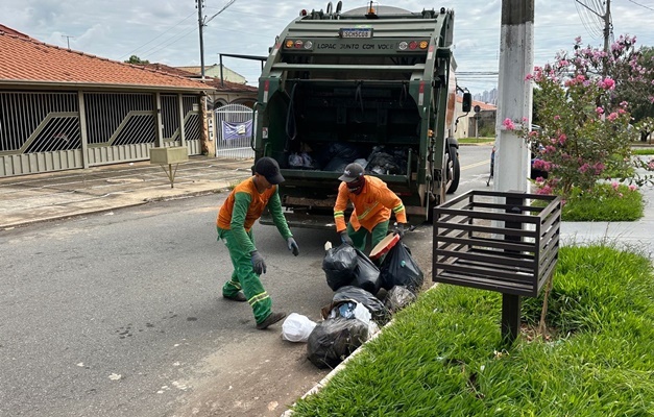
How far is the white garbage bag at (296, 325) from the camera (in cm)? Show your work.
Edge pixels: (304, 315), (288, 341)
Physical span ≈ 22.7 cm
Span in pixels = √((304 − 288)² + (341 − 315)²) = 31 px
Focal length ≈ 600 px
Distance = focal length × physical span ÷ span in pixels = 600 × 22.7 ÷ 31 = 439.4 cm
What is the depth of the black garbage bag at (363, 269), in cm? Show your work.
Edge pixels: (355, 249), (375, 294)
Physical span ≈ 41.8 cm
Span in pixels = √((375 − 355)² + (294 − 249)²) = 49 px
Distance = focal length × physical span ÷ span in pixels = 600 × 41.8 ÷ 49 = 511.8 cm
